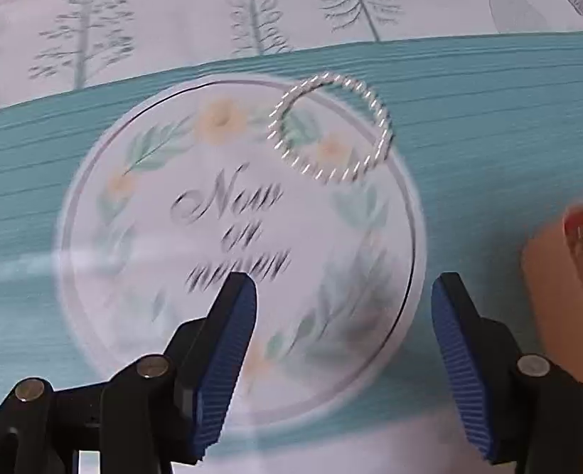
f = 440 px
Pixel (306, 51) is how far from the camera? Use millimeters. around 269 mm
Straight-line distance, pixel (95, 99) to pixel (276, 290)? Use millimeters. around 170 mm
Say the depth of pixel (95, 99). Use millimeters. around 256 mm
Is pixel (272, 55) less than 350 mm away from where the picture was taken? yes
What's the depth of pixel (68, 424) in this frame? Use millimeters. around 74 mm
